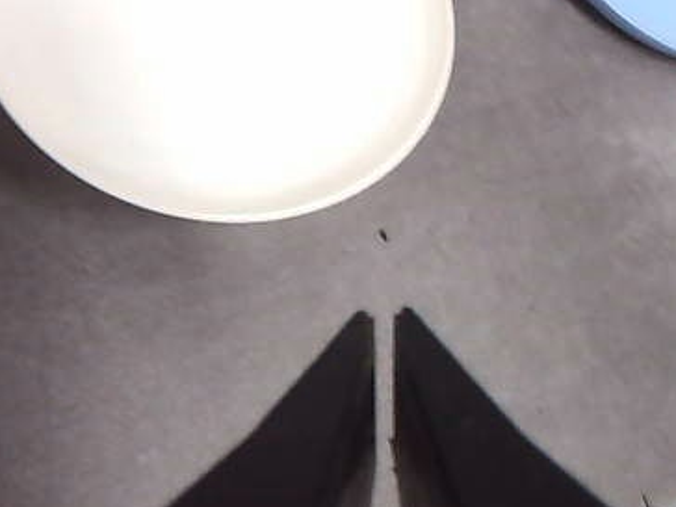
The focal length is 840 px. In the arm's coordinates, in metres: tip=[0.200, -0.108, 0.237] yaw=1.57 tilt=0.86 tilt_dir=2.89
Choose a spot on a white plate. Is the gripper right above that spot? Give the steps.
White plate: at (208, 12)
Where the gripper would land: (226, 471)
Gap right in the image ≈ -0.024 m
Gap up in the image ≈ 0.191 m
Image right, in the arm's axes = (cos(yaw), sin(yaw)) = (cos(1.57), sin(1.57)) = (0.001, 1.000)
Image up, in the arm's axes = (-sin(yaw), cos(yaw)) = (-1.000, 0.001)
Move = gap right × image right + gap up × image up = -0.024 × (0.001, 1.000) + 0.191 × (-1.000, 0.001) = (-0.191, -0.024) m
New position = tip + move = (0.200, -0.108) + (-0.191, -0.024) = (0.009, -0.132) m
Length of the move = √((-0.191)² + (-0.024)²) = 0.193 m
Lined up (within 0.02 m)? 0.193 ≥ 0.02, so no
